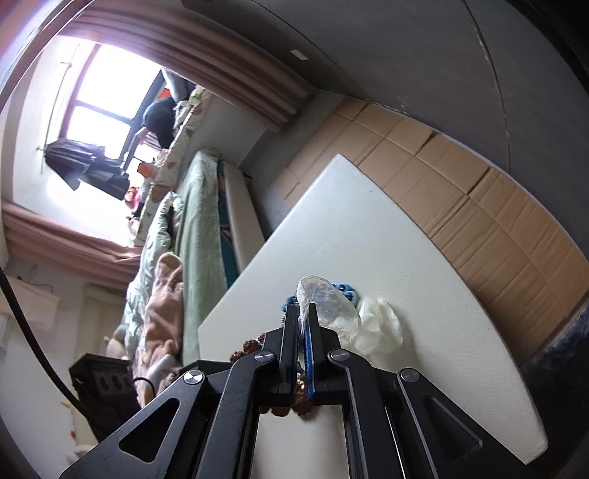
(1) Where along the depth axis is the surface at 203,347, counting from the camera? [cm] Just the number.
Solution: 40.6
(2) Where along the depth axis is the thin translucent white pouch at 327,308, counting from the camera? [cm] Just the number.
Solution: 13.5
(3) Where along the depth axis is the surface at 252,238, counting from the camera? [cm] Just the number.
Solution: 93.9
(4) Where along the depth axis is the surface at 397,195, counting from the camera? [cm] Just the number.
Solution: 67.9
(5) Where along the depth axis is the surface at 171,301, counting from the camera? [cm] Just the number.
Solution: 55.3
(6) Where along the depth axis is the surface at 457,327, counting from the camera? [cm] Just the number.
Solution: 11.9
